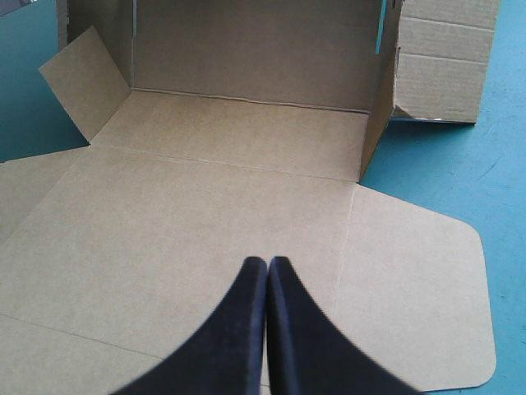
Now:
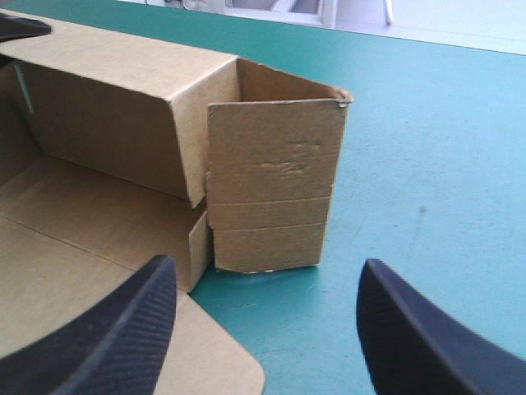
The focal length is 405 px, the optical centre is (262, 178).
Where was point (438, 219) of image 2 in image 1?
out of view
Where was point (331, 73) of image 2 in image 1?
hidden
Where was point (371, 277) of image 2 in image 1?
on the gripper
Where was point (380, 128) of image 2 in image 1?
[520, 75]
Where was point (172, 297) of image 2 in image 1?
on the gripper
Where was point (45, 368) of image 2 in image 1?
on the gripper
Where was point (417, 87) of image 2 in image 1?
out of view
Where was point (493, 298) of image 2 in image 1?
out of view
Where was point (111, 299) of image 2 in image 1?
on the gripper
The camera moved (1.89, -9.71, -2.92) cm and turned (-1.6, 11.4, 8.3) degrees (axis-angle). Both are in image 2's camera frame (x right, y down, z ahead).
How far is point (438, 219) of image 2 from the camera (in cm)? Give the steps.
Same point in image 1: out of view, so can't triangulate
Depth by eye ≈ 43.2 cm
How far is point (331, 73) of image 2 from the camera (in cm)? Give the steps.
Same point in image 1: hidden, so can't triangulate
Depth by eye ≈ 61.9 cm
